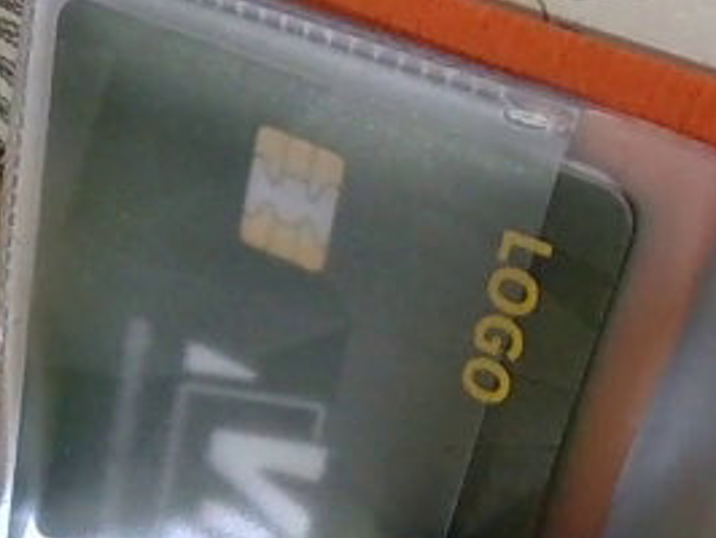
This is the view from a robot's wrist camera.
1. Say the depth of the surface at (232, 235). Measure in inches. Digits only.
3.8
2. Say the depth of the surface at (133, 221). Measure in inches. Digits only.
4.1
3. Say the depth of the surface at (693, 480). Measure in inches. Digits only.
3.2
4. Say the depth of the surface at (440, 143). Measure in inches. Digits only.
3.3
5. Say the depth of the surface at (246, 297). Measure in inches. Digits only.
3.9
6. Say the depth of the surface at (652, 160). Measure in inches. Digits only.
3.0
